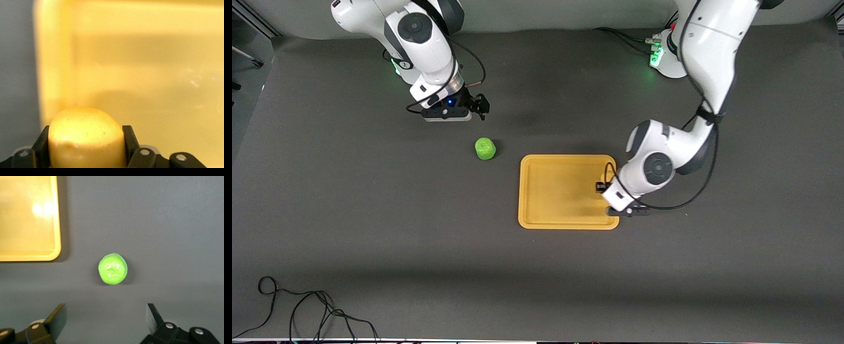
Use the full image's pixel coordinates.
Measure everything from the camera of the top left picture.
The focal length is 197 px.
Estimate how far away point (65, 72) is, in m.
0.177
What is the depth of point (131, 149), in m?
0.123
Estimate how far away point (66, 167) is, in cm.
12.2
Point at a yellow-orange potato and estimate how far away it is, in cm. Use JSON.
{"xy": [85, 140], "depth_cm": 12.1}
